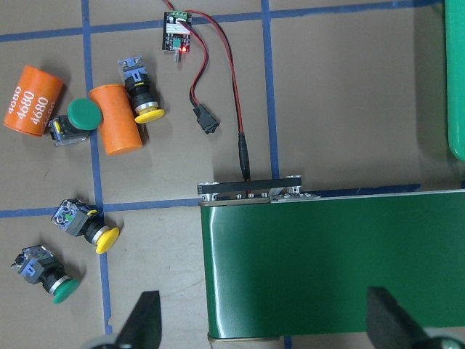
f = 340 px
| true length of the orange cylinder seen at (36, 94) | 7.9 cm. |
